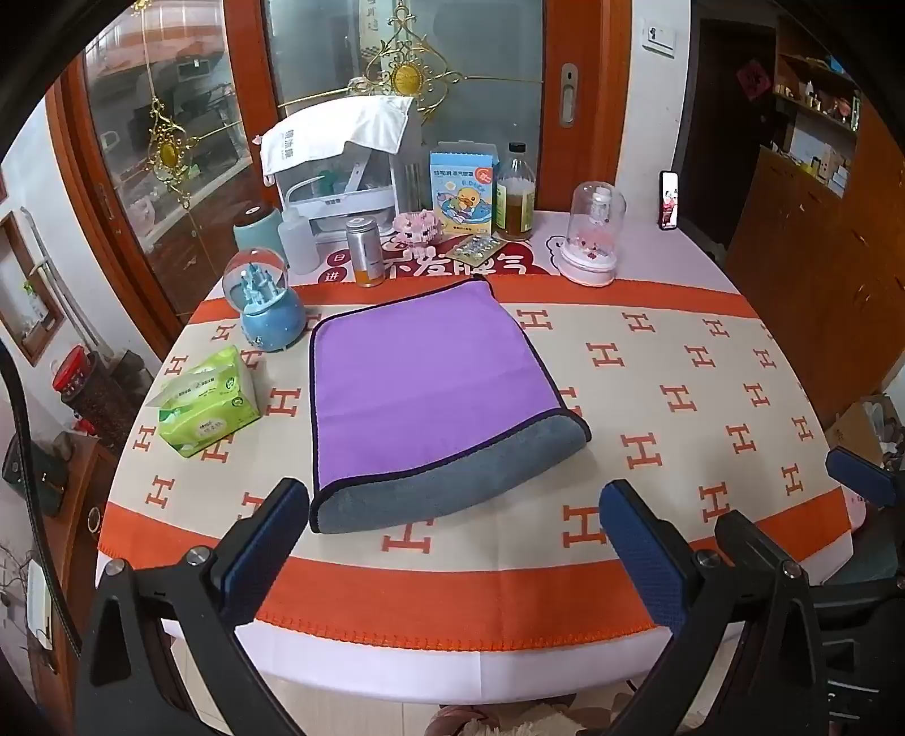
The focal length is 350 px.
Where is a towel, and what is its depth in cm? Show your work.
Location: (425, 391)
Edges: (312, 436), (547, 372)
Size in pixels = √((547 - 312)² + (436 - 372)²) = 244 px
Real size ≈ 29.7 cm
Depth = focal length × real size / size in pixels = 350 × 29.7 / 244 = 42.6 cm
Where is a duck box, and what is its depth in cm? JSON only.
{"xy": [461, 190], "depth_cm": 60.2}
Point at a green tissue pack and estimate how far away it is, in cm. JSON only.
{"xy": [207, 405], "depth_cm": 34.4}
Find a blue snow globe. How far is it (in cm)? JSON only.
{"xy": [266, 300], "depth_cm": 43.2}
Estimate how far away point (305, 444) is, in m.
0.379
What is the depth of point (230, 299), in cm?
39.7
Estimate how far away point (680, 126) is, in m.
0.538
